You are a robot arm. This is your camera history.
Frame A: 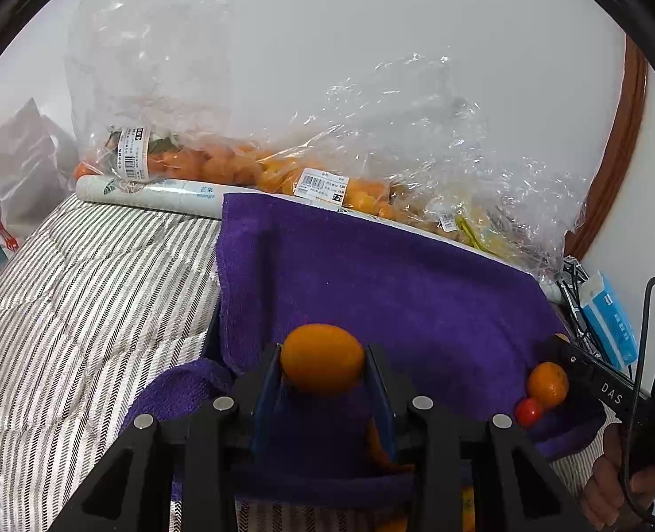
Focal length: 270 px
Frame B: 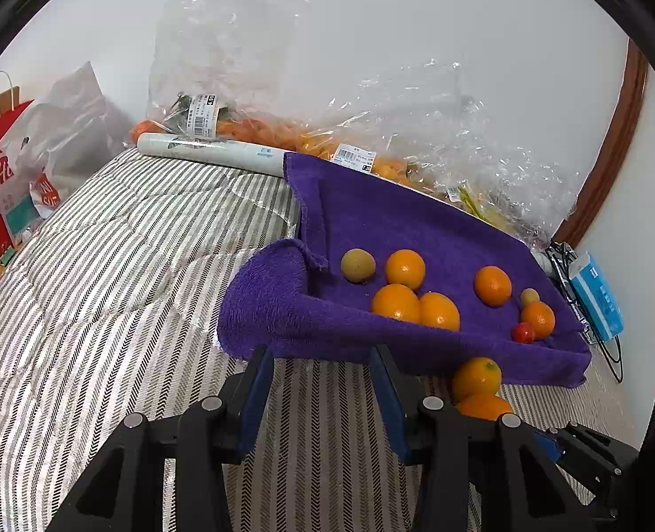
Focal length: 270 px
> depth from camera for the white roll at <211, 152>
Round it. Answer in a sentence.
The estimated depth of the white roll at <211, 152> from the camera is 28 cm.
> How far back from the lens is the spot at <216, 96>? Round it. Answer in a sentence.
From the lens, the spot at <216, 96> is about 24 cm away.
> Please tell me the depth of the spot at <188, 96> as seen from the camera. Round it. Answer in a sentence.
The spot at <188, 96> lies at roughly 24 cm from the camera.
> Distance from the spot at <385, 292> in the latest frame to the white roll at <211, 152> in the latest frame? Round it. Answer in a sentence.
A straight line from the white roll at <211, 152> in the latest frame to the spot at <385, 292> in the latest frame would be 25 cm long.
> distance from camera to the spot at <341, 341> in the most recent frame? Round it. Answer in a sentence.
The camera depth at the spot at <341, 341> in the most recent frame is 14 cm.
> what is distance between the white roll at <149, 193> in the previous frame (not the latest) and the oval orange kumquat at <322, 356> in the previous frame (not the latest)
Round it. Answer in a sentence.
Going straight from the white roll at <149, 193> in the previous frame (not the latest) to the oval orange kumquat at <322, 356> in the previous frame (not the latest) covers 23 cm.
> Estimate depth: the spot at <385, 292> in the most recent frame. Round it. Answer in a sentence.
Along the camera's viewing axis, the spot at <385, 292> in the most recent frame is 17 cm out.
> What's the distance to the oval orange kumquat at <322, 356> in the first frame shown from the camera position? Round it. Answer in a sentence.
The oval orange kumquat at <322, 356> in the first frame shown is at a depth of 10 cm.
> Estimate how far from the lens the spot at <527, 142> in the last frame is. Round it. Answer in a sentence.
The distance from the camera to the spot at <527, 142> in the last frame is 41 cm.
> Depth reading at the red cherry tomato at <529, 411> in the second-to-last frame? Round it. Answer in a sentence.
Seen from the camera, the red cherry tomato at <529, 411> in the second-to-last frame lies at a depth of 14 cm.
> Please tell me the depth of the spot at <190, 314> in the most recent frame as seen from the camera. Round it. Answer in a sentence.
The photo places the spot at <190, 314> in the most recent frame at a depth of 15 cm.
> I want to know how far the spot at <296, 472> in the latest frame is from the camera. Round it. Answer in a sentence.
The z-distance from the camera to the spot at <296, 472> in the latest frame is 10 cm.
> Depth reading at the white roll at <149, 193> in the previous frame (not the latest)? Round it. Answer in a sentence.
Seen from the camera, the white roll at <149, 193> in the previous frame (not the latest) lies at a depth of 22 cm.
